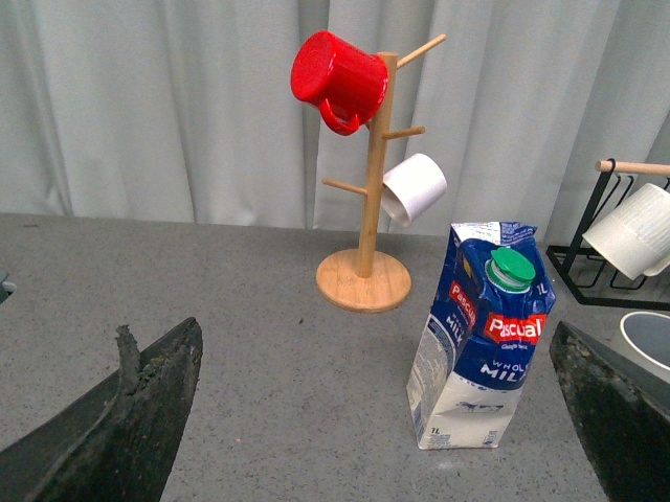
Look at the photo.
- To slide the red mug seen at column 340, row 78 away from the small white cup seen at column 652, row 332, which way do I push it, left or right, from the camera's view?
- left
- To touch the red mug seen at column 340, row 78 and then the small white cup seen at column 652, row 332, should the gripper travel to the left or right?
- right
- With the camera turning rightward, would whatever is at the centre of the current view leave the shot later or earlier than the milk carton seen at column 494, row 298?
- earlier
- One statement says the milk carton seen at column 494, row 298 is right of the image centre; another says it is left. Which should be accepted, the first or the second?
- the first
